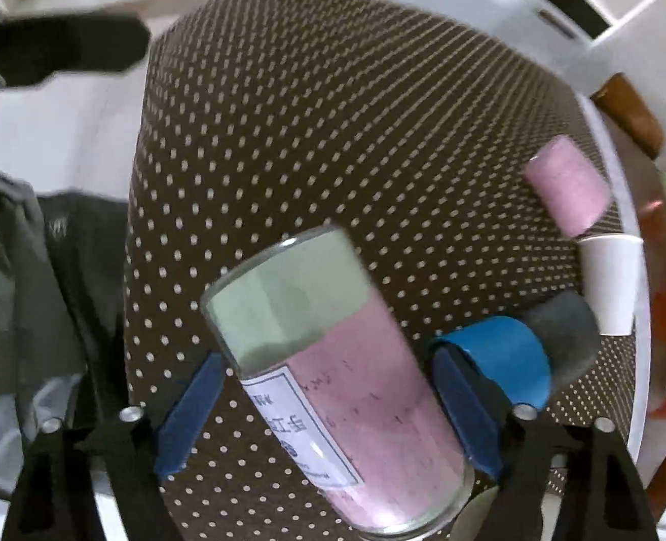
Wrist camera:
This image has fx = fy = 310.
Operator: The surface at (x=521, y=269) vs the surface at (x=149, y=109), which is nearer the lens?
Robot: The surface at (x=149, y=109)
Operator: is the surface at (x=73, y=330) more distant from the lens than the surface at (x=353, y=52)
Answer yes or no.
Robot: Yes
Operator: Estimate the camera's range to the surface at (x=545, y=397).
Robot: Roughly 121 millimetres
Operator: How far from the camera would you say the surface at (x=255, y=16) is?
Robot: Roughly 188 millimetres
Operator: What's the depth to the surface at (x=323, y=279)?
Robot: Roughly 90 millimetres
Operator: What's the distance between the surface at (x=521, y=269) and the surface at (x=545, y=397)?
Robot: Roughly 114 millimetres
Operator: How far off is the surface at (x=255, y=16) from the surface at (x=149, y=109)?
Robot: Roughly 121 millimetres
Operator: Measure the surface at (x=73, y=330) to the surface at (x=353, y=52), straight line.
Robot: Roughly 427 millimetres
